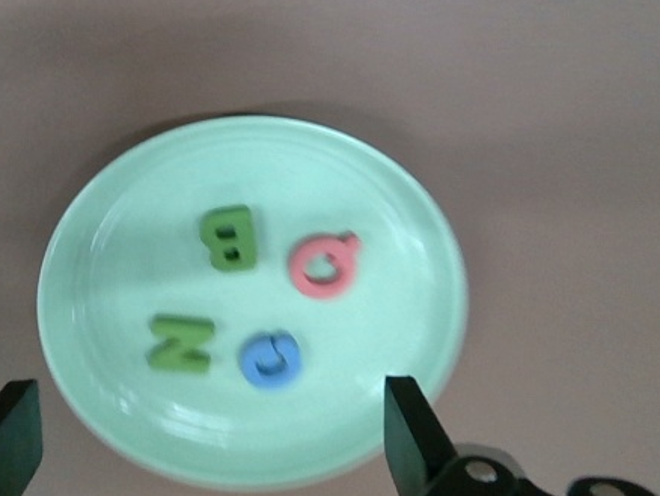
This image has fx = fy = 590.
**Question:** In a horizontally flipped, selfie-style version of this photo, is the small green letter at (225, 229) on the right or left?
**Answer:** right

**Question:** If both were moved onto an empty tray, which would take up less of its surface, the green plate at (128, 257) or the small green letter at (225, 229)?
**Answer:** the small green letter

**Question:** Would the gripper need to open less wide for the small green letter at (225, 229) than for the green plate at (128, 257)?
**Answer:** yes

